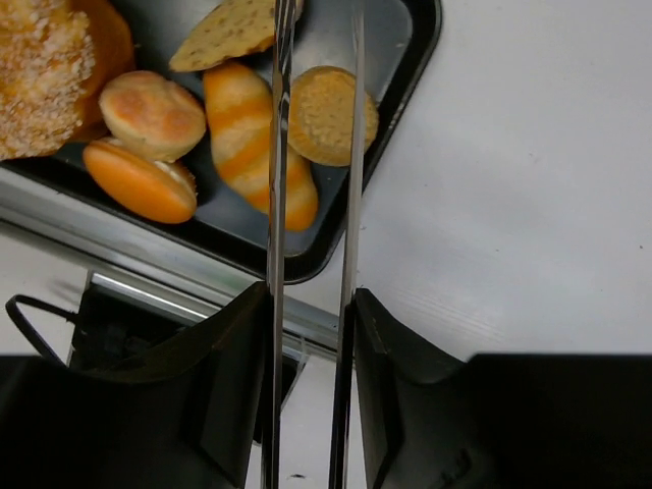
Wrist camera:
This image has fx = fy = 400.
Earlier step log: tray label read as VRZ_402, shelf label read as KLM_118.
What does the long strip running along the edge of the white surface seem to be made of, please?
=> It seems to be made of metal.
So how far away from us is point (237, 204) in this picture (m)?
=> 0.321
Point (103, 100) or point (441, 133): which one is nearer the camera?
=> point (103, 100)
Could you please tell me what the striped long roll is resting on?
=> The striped long roll is resting on a dark tray.
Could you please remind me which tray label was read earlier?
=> VRZ_402
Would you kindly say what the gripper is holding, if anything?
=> It doesn't appear to hold anything.
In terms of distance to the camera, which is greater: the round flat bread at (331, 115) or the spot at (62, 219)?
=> spot at (62, 219)
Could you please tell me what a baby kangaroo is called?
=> A baby kangaroo is called a joey.
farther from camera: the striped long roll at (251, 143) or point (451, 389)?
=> striped long roll at (251, 143)
